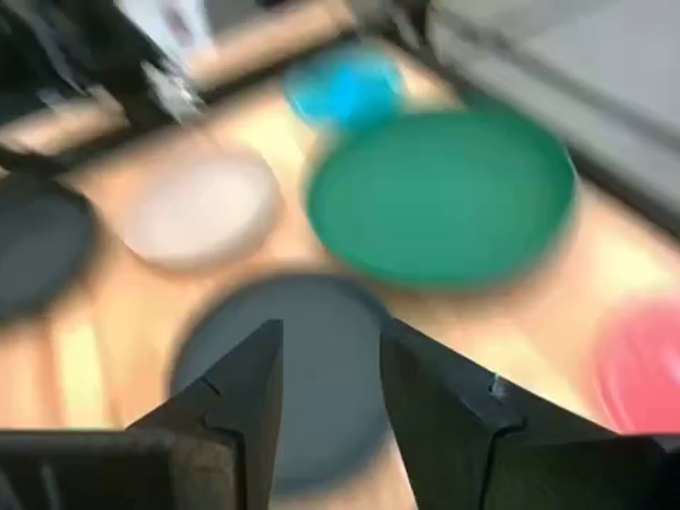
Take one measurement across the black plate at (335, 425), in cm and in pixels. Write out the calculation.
Real span ~ 19.0 cm
Edges: (225, 297), (379, 449)
Apparent span = sqrt((379 - 225)**2 + (449 - 297)**2) = 216 px
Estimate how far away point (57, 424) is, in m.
0.394
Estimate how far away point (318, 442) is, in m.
0.340
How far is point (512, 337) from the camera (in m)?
0.355
